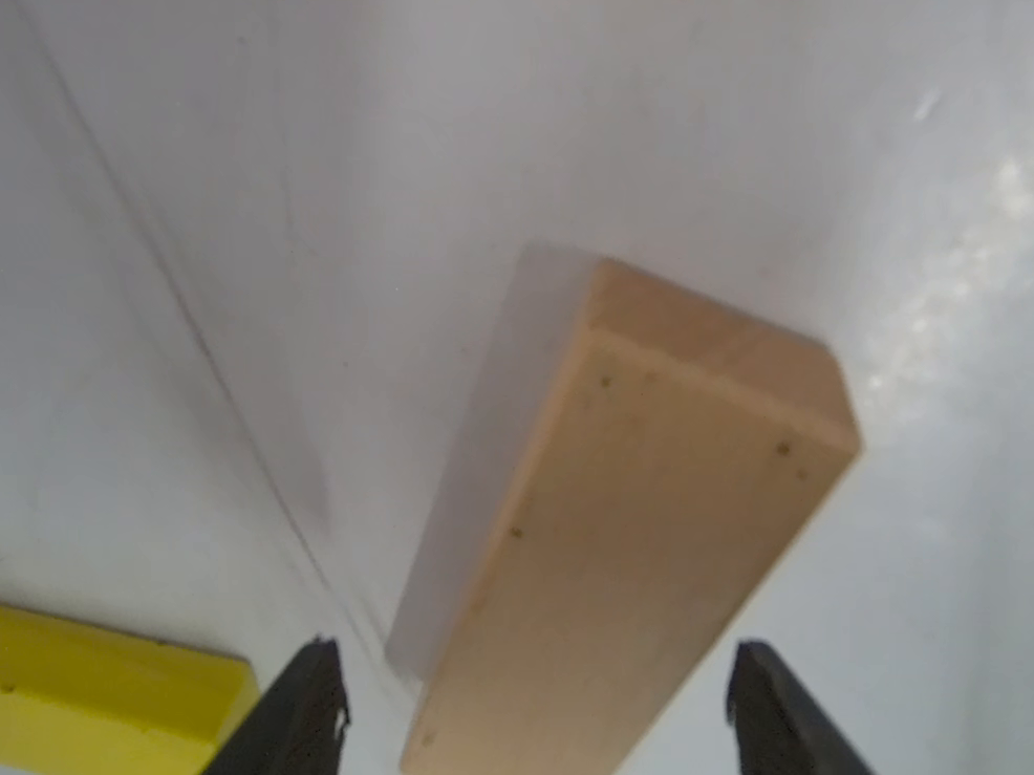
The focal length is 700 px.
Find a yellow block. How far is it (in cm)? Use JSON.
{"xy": [88, 706], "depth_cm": 12.6}
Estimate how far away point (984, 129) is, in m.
0.064
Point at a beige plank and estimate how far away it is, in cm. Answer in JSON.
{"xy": [696, 439], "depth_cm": 7.0}
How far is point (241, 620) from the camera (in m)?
0.128
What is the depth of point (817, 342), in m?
0.078
